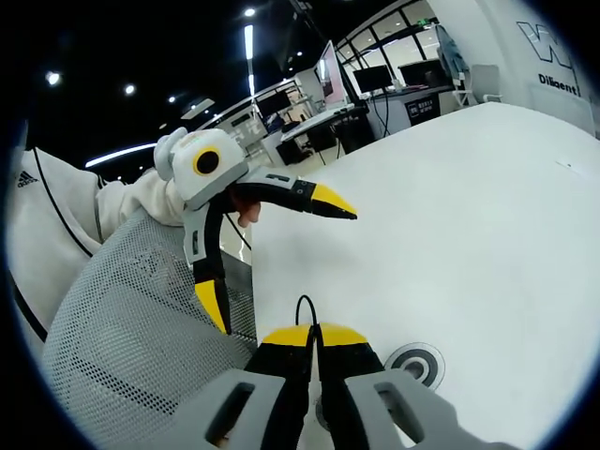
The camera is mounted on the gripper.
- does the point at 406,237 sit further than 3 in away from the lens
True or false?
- True
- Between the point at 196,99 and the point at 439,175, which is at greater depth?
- The point at 196,99
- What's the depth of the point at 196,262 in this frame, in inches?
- 6.2 in
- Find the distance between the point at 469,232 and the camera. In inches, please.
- 6.4 in
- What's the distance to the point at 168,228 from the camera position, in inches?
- 9.4 in
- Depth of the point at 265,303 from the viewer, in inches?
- 8.6 in
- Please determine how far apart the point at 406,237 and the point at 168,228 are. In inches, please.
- 12.4 in
